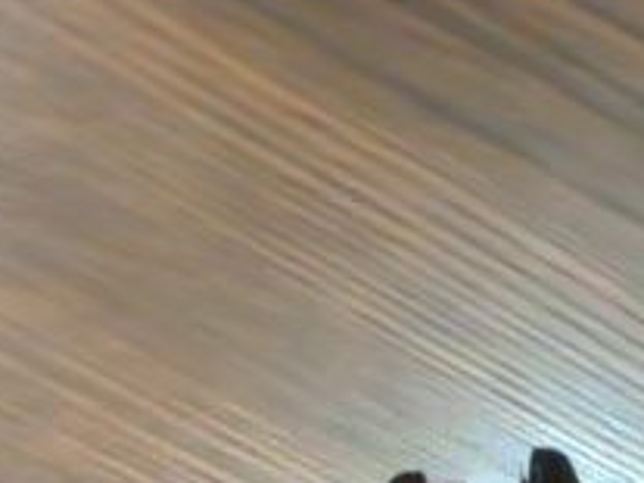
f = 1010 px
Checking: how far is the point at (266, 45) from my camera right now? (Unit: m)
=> 0.127 metres.
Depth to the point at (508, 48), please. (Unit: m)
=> 0.124 metres.
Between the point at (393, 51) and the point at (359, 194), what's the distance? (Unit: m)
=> 0.020 metres.
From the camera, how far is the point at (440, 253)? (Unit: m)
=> 0.137 metres.
